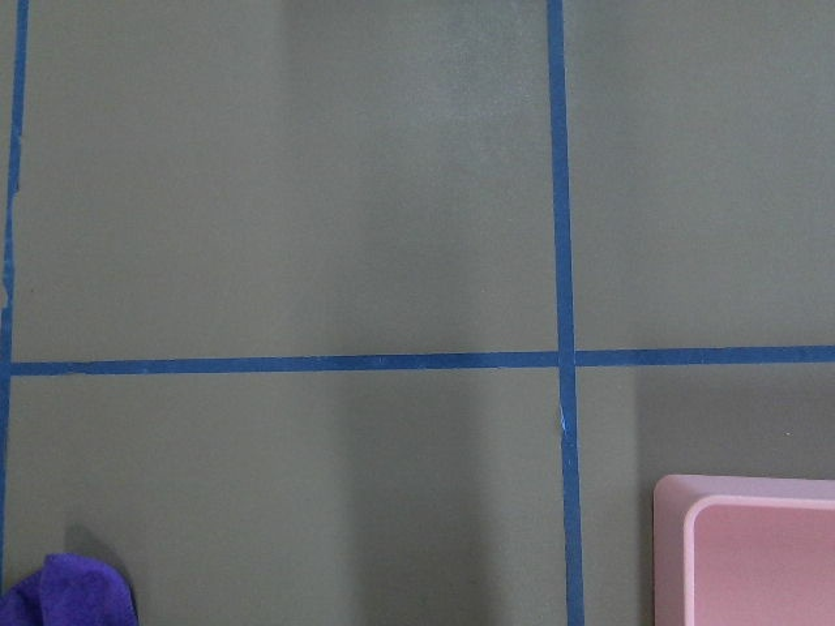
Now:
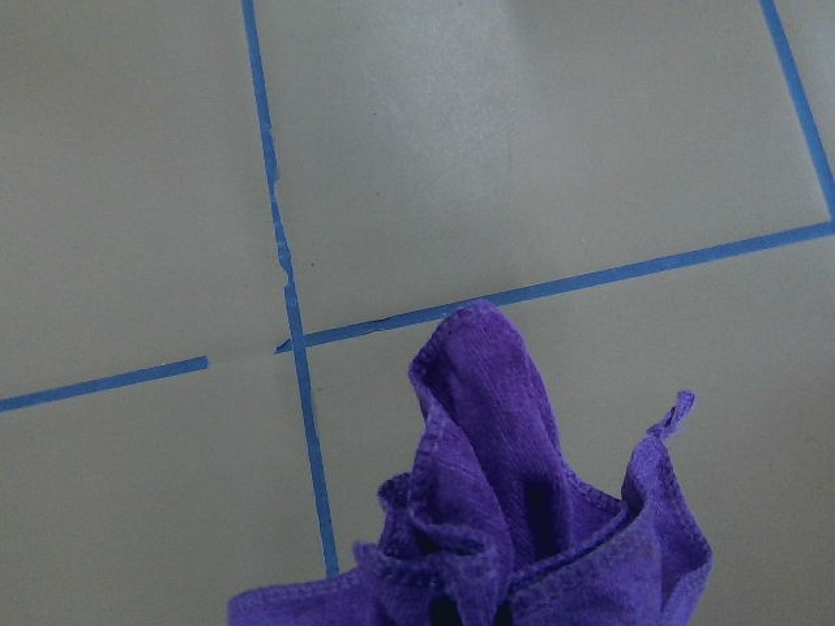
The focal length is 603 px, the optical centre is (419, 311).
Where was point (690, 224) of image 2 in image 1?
[409, 325]
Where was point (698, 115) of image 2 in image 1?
[448, 204]
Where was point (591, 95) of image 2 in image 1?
[343, 160]
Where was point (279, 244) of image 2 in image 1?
[6, 262]
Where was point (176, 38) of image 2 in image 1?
out of view
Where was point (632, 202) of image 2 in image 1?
[356, 289]
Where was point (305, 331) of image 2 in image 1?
[13, 359]
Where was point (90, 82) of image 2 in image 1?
out of view
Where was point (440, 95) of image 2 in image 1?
[191, 130]
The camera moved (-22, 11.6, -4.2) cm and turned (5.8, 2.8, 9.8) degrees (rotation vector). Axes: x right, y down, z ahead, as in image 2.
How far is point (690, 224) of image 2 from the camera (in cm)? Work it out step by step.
Match in image 1: (409, 325)
Lens distortion: small
Corrected for the turn = (409, 325) rotated by (-5.8, -2.8, -9.8) degrees = (387, 390)
Shift in x = 387 − 690 = -303 px
Pixels from centre = 387 − 419 = -32 px
Depth = (focal length × move right − pixels from centre × move ahead) / shift = (603 × (-22) − (-32) × (-4.2)) / (-303) = (-13266 − 134.4) / (-303) = -13400.4 / (-303) = 44.2 cm
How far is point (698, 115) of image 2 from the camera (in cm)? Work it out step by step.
Match in image 1: (448, 204)
Lens distortion: small
Corrected for the turn = (448, 204) rotated by (-5.8, -2.8, -9.8) degrees = (405, 265)
Shift in x = 405 − 698 = -293 px
Pixels from centre = 405 − 419 = -14 px
Depth = (focal length × move right − pixels from centre × move ahead) / shift = (603 × (-22) − (-14) × (-4.2)) / (-293) = (-13266 − 58.8) / (-293) = -13324.8 / (-293) = 45.5 cm
